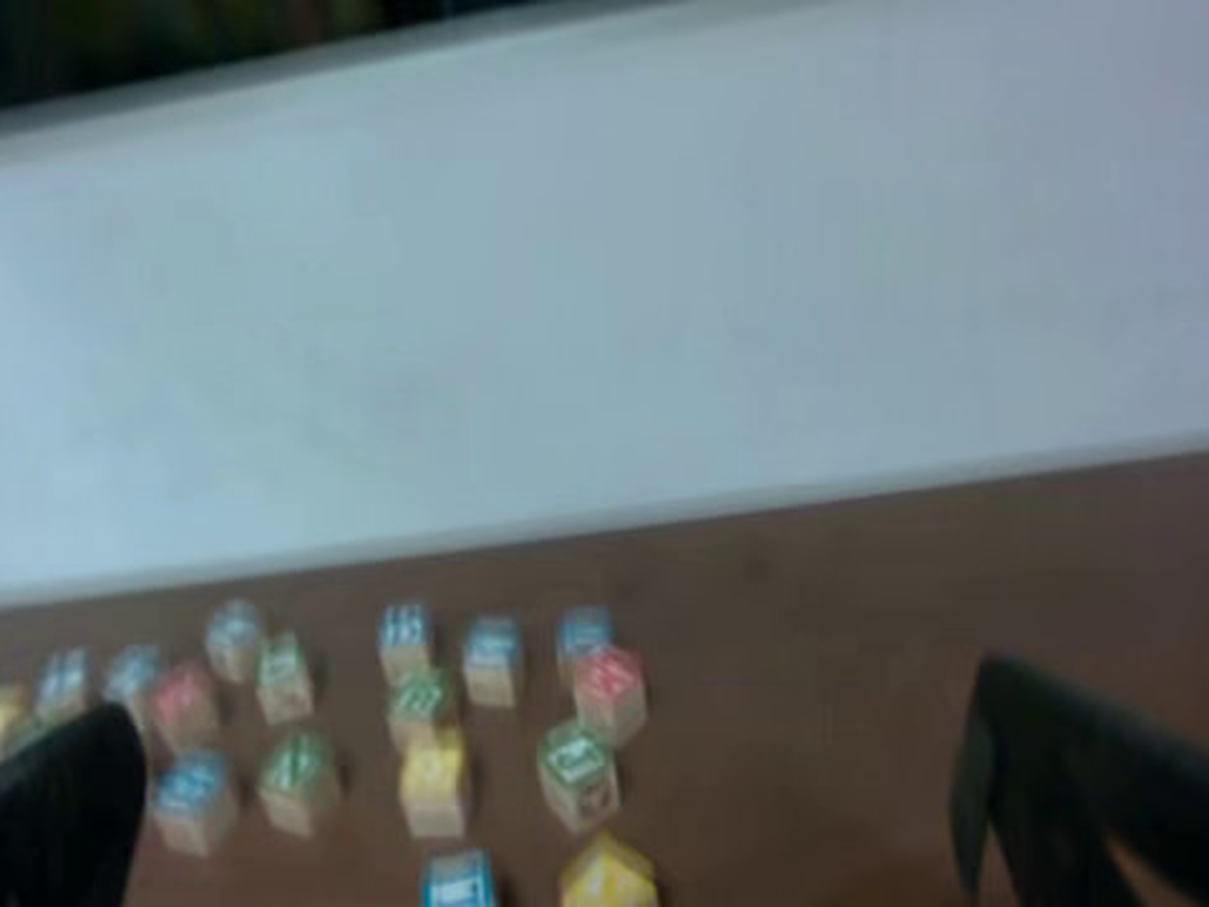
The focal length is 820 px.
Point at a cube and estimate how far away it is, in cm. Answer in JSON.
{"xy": [573, 754], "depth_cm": 41.4}
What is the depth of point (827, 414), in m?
0.63
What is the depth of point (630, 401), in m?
0.63
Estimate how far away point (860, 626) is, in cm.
52.1
